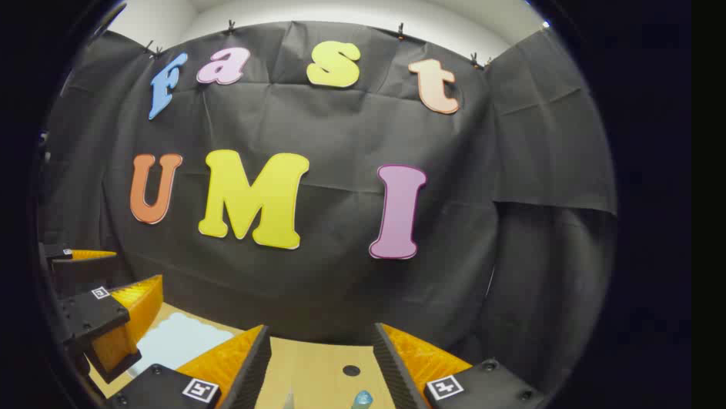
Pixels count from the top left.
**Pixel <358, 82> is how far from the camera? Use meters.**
0.786

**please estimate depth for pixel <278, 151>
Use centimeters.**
70.4

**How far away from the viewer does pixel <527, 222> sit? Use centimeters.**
70.5

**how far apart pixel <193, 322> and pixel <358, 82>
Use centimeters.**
114.7

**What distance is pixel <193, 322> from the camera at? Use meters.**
0.599

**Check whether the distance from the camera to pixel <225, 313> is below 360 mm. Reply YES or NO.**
NO

